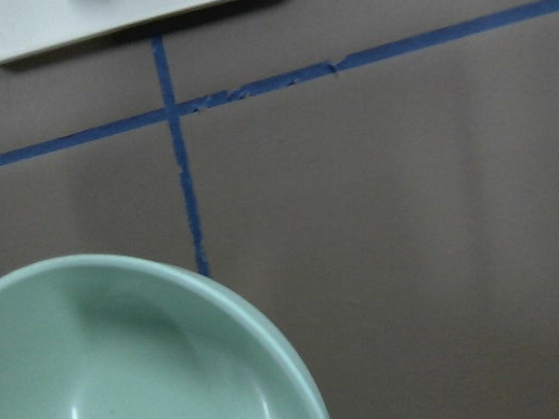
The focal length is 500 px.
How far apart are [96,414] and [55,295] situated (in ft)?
0.172

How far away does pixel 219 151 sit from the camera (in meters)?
0.377

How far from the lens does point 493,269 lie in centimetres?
32.5

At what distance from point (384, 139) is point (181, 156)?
6.04 inches

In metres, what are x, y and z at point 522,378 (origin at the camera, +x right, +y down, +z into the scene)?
(0.158, 0.110, 0.322)

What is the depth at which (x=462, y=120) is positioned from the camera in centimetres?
32.8

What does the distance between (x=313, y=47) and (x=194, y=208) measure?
0.487 feet

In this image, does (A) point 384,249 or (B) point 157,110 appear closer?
(A) point 384,249

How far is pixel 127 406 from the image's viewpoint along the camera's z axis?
20.0 centimetres

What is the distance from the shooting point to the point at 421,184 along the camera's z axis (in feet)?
1.103

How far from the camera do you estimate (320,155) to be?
0.356m

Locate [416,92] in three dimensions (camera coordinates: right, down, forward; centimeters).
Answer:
(9.3, -7.9, 33.5)

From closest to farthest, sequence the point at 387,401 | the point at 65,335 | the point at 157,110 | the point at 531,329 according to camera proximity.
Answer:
the point at 65,335 → the point at 531,329 → the point at 387,401 → the point at 157,110

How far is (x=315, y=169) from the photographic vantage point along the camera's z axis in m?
0.357

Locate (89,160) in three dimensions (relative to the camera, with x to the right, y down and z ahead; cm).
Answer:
(-15.4, -4.0, 40.9)

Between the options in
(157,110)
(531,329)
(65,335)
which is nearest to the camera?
(65,335)

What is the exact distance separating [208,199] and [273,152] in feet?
0.204

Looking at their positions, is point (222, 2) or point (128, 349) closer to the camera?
point (128, 349)

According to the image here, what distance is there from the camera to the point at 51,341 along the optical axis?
0.196m

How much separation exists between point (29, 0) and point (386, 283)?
0.366 metres

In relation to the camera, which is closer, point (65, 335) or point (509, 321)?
point (65, 335)

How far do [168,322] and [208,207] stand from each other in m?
0.195

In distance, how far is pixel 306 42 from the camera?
356 mm
